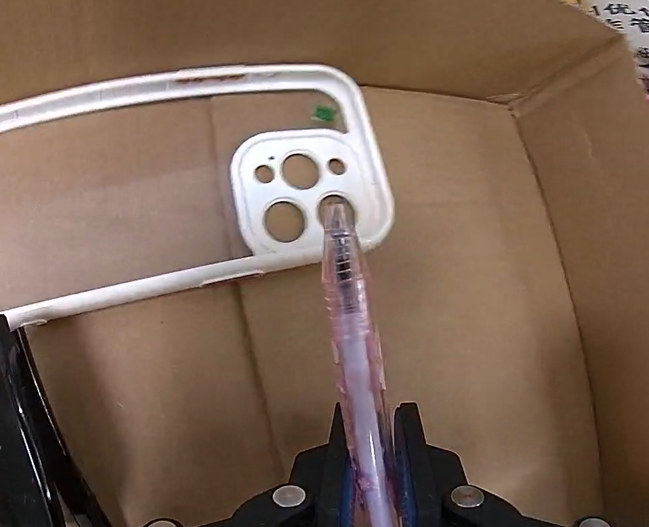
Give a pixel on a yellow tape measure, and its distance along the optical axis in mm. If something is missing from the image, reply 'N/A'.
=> N/A
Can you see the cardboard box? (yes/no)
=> Yes.
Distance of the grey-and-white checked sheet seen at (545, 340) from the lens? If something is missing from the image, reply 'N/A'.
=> N/A
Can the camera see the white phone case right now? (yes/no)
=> Yes.
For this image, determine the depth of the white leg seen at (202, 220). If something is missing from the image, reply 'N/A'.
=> N/A
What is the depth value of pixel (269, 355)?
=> About 128mm.
